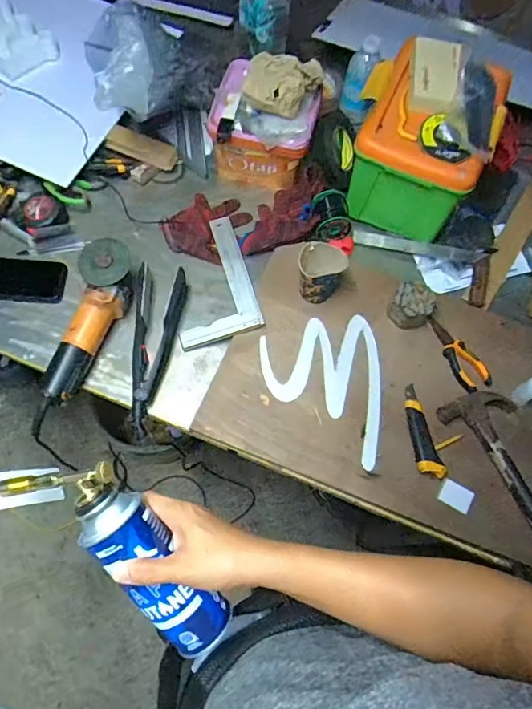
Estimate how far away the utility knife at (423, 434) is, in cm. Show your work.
Edges: (405, 390), (441, 480)
Real size across the line of sight ≈ 16.2 cm
Apparent size = sqrt((441 - 405)^2 + (480 - 390)^2) = 97 px
Focal length ≈ 470 px
Depth = focal length * real size / apparent size = 470 * 16.2 / 97 = 78.5 cm
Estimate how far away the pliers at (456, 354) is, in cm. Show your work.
Edges: (433, 315), (484, 385)
Real size across the line of sight ≈ 15.4 cm
Apparent size = sqrt((484 - 433)^2 + (385 - 315)^2) = 87 px
Depth = focal length * real size / apparent size = 470 * 15.4 / 87 = 83.2 cm
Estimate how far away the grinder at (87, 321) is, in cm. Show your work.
Edges: (112, 238), (65, 400)
Real size across the line of sight ≈ 28.2 cm
Apparent size = sqrt((112 - 65)^2 + (400 - 238)^2) = 169 px
Depth = focal length * real size / apparent size = 470 * 28.2 / 169 = 78.4 cm
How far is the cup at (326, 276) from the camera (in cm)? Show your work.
Edges: (320, 241), (320, 303)
Real size across the line of sight ≈ 10.7 cm
Apparent size = 303 - 241 = 62 px
Depth = focal length * real size / apparent size = 470 * 10.7 / 62 = 81.1 cm
